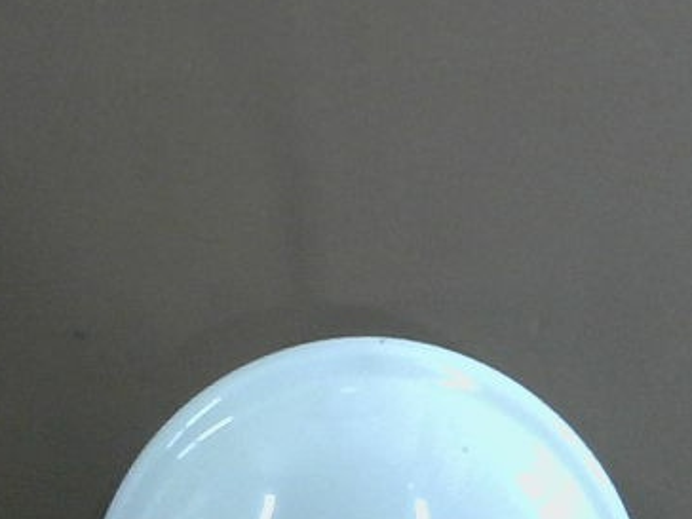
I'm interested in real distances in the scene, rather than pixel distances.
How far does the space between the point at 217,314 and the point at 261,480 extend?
0.035 m

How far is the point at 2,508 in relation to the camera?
0.184 meters

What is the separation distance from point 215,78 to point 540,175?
0.073 metres

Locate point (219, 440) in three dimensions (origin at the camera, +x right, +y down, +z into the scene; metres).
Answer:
(-0.025, 0.036, 0.180)

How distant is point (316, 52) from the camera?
189mm

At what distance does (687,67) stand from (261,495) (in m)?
0.128

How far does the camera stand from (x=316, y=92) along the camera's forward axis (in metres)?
0.189

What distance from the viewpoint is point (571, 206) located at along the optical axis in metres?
0.191

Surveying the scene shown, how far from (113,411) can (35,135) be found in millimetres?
61

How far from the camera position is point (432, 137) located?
19.0cm

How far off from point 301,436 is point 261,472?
1.1cm

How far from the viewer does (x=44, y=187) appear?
186mm

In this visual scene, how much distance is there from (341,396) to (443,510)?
30 millimetres

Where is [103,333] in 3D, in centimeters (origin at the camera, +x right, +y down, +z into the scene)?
(-5.1, 1.6, 18.6)

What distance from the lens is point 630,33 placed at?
19.3 centimetres

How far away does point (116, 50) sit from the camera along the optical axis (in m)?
0.187

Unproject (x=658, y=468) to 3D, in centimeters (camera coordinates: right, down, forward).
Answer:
(6.5, 4.3, 19.0)

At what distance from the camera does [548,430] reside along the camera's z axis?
186mm
